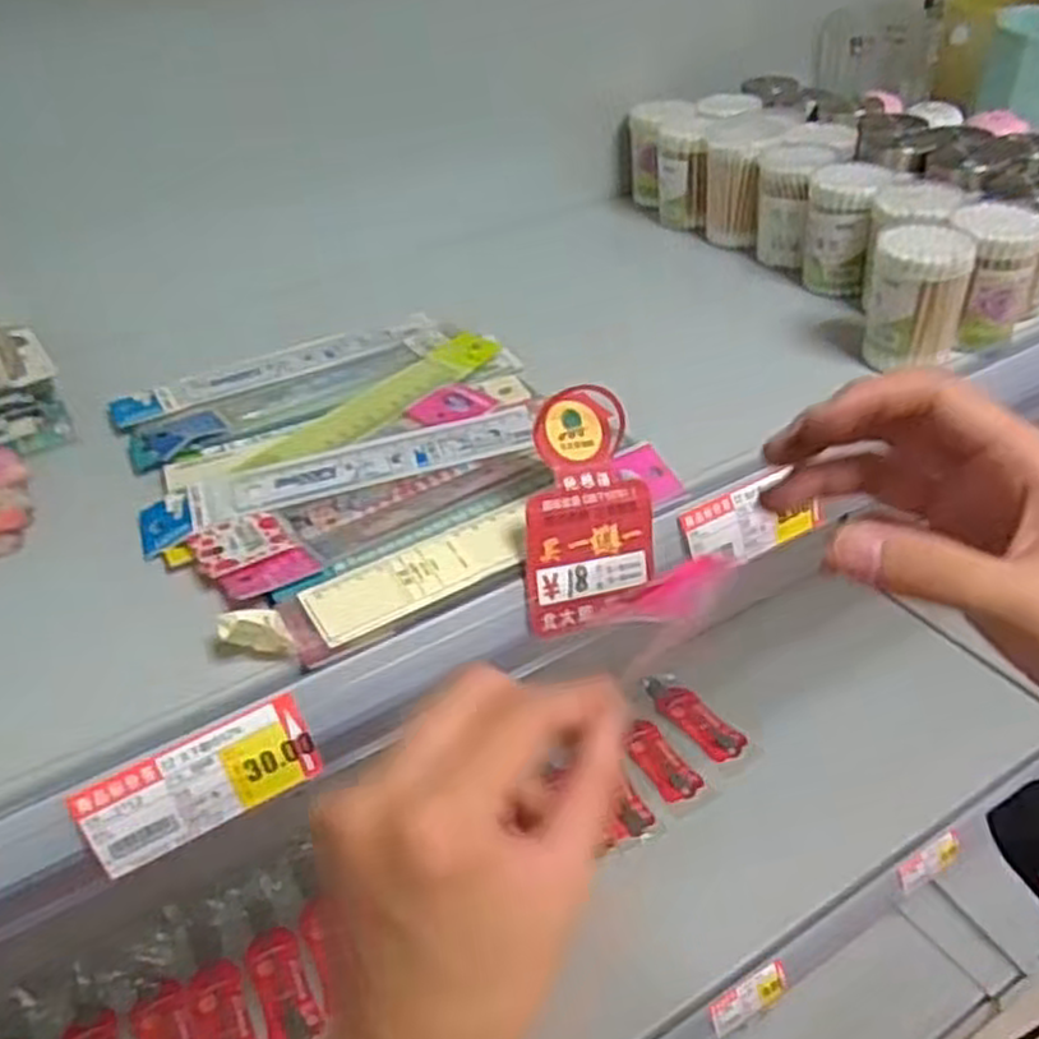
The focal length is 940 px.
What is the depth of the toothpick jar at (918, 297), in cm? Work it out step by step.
Edges: (918, 223), (918, 366)
Actual size ~ 8.3 cm
Apparent size = 366 - 223 = 143 px
Distance = focal length * actual size / apparent size = 940 * 8.3 / 143 = 54.6 cm
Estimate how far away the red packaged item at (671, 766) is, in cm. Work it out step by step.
Edges: (631, 723), (697, 797)
Actual size ~ 11.1 cm
Apparent size = sqrt((697 - 631)**2 + (797 - 723)**2) = 99 px
Distance = focal length * actual size / apparent size = 940 * 11.1 / 99 = 105.4 cm
